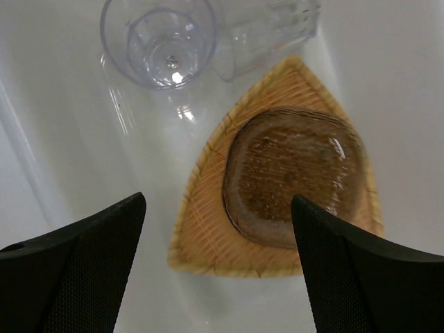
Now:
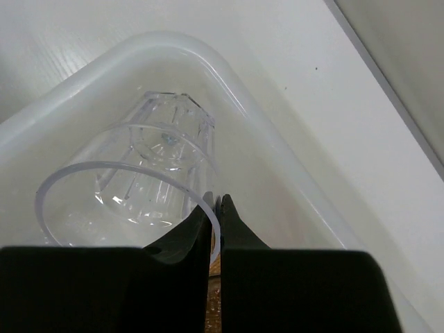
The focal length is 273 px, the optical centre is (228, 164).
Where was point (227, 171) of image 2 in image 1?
[326, 11]
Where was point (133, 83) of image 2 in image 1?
out of view
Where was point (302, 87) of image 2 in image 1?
out of view
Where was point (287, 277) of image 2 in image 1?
on the gripper
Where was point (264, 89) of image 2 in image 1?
out of view
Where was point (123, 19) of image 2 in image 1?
out of view
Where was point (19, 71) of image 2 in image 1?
out of view
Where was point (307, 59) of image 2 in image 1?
out of view
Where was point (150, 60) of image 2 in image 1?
out of view
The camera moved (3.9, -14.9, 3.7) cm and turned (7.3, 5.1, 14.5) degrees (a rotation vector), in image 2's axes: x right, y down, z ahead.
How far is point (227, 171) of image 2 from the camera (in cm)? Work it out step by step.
Same point in image 1: (326, 11)
Lens distortion: small
Corrected for the turn = (326, 11) rotated by (-7.3, -5.1, -14.5) degrees = (261, 41)
Parallax in y = 41 - 171 = -130 px
Pixels from centre = 41 - 164 = -123 px
Depth = (focal length · move down - pixels from centre · move ahead) / parallax = (273 · (-14.9) - (-123) · 3.7) / (-130) = (-4067.7 - (-455.1)) / (-130) = -3612.6 / (-130) = 27.8 cm
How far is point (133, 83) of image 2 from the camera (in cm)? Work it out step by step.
Same point in image 1: out of view, so can't triangulate
Depth ≈ 26.1 cm
